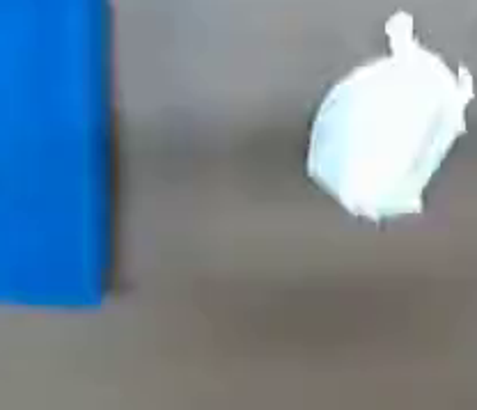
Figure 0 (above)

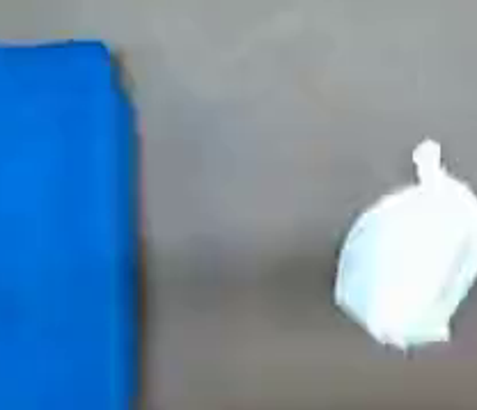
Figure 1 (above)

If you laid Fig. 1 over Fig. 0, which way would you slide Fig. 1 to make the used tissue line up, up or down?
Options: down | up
up
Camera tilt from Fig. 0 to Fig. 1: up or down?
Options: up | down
up
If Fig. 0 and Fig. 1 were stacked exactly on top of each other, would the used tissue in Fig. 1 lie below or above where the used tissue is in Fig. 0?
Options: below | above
below
